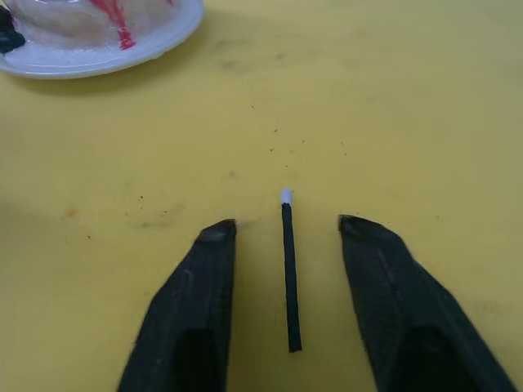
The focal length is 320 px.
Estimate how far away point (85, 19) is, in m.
0.146
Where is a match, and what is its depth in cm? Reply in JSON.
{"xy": [288, 275], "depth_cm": 9.5}
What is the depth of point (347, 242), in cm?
9.3
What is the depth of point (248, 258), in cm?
9.9
